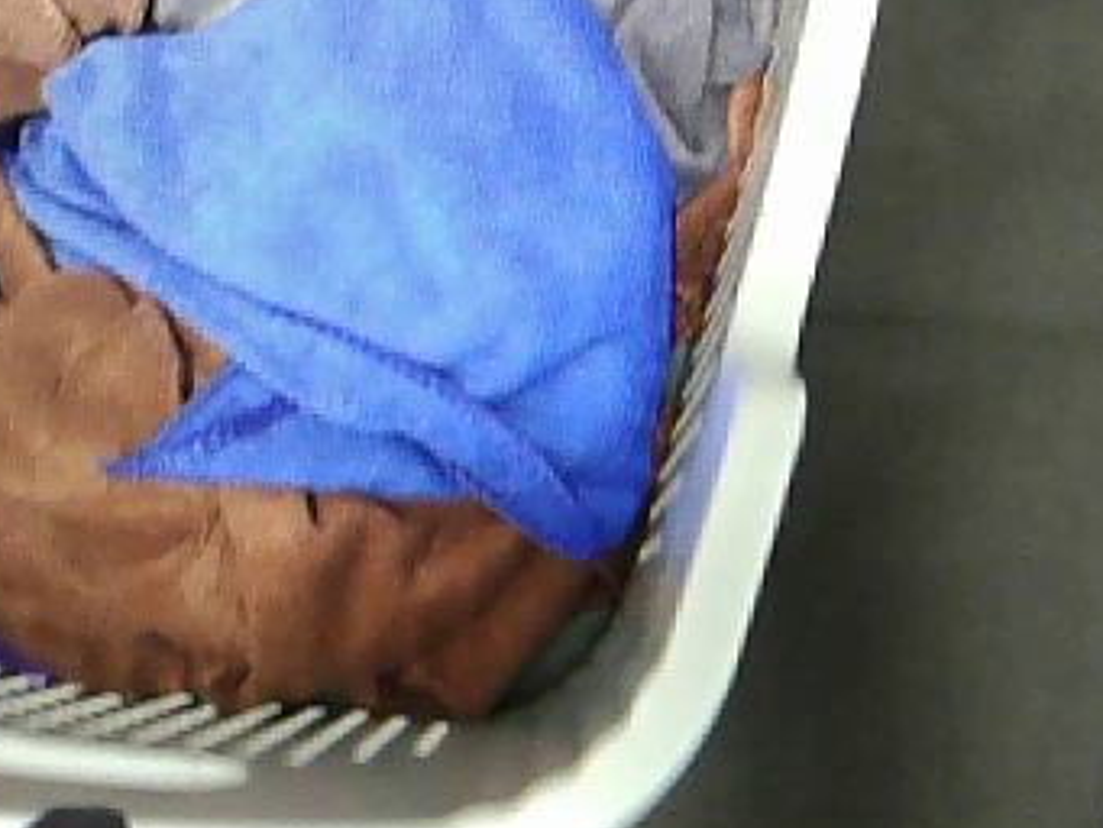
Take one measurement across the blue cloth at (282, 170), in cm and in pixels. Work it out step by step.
Physical span ≈ 15.6 cm
Endpoints: (30, 123), (669, 243)
Span in the image = √((669 − 30)² + (243 − 123)²) = 650 px
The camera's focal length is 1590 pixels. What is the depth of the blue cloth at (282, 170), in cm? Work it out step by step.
Distance from the camera = focal length × physical span / span in the image = 1590 × 15.6 / 650 = 38.2 cm
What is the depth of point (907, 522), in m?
0.41
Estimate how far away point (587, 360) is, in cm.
34.8
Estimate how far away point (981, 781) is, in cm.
40.2
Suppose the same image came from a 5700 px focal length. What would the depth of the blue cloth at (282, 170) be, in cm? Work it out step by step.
Distance from the camera = focal length × physical span / span in the image = 5700 × 15.6 / 650 = 136.8 cm
